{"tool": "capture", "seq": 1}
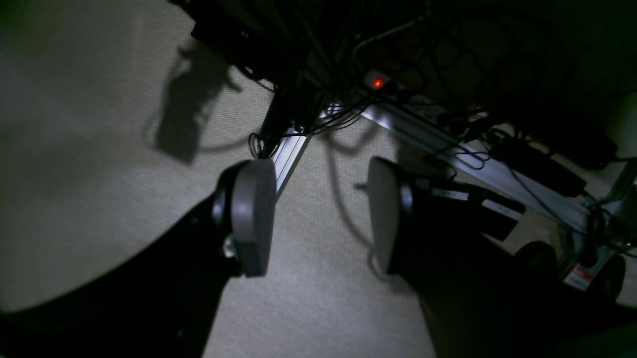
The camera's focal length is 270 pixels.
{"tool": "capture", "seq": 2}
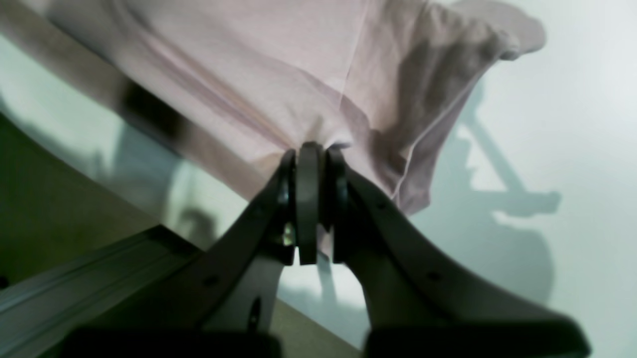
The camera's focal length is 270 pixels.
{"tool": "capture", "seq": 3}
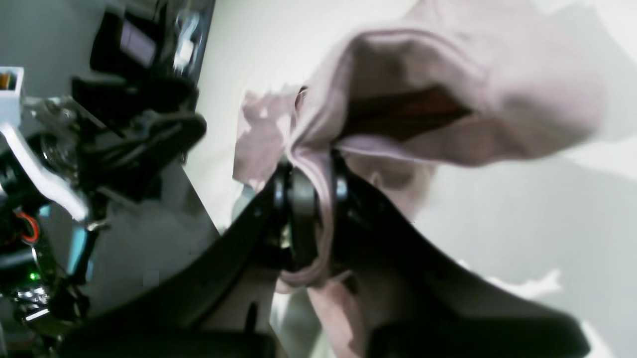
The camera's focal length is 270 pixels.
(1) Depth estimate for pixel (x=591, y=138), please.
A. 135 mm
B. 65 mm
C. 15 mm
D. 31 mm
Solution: A.
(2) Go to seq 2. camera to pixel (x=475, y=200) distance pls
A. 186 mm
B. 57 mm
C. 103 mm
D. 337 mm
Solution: A.
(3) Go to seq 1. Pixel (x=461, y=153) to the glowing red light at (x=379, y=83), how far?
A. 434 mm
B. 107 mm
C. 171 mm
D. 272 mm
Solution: D.
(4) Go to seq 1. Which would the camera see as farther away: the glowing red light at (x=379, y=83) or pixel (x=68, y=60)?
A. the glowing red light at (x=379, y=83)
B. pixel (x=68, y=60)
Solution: B.
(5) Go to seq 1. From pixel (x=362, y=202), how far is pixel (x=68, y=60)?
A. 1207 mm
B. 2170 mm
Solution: A.
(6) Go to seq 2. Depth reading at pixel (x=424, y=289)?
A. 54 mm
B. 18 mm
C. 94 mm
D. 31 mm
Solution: A.
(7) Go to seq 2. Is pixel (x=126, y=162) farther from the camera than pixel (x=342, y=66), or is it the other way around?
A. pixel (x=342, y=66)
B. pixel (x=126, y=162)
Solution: B.
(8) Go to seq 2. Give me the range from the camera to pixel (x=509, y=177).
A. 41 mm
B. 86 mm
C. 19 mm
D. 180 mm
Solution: D.
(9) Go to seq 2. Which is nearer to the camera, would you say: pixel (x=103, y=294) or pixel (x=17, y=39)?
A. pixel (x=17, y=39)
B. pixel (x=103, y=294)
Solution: B.
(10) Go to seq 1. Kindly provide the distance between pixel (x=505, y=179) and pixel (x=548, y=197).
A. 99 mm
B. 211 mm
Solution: A.
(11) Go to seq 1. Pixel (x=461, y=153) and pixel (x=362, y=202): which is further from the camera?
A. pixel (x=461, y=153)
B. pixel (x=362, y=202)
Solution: B.
